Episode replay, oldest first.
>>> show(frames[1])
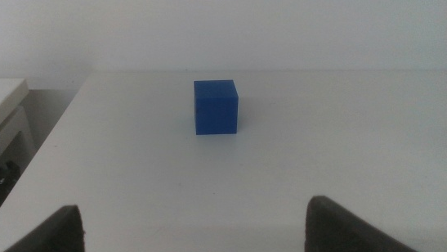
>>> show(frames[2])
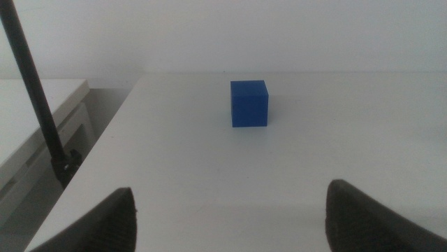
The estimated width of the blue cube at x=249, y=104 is 5.0 centimetres.
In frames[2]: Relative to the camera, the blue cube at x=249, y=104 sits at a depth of 43.2 centimetres.
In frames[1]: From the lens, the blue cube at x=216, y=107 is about 43.1 centimetres away.
